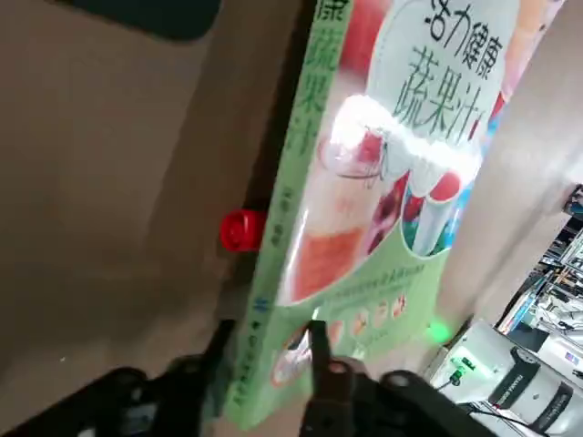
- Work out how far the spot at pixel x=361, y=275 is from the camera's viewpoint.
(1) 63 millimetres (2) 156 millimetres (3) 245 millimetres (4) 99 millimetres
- (2)
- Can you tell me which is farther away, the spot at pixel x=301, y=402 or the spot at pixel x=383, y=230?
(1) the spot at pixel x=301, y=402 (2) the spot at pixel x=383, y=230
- (1)
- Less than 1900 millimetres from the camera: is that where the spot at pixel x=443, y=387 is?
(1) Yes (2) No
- (1)
